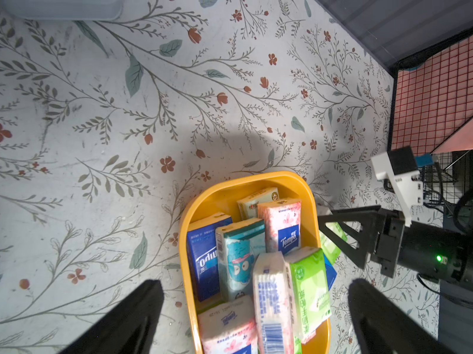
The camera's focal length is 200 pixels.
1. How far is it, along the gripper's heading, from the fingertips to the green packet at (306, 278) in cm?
7.5cm
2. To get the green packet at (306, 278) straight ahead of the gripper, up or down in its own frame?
down
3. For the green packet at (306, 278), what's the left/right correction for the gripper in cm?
5.6cm to the right
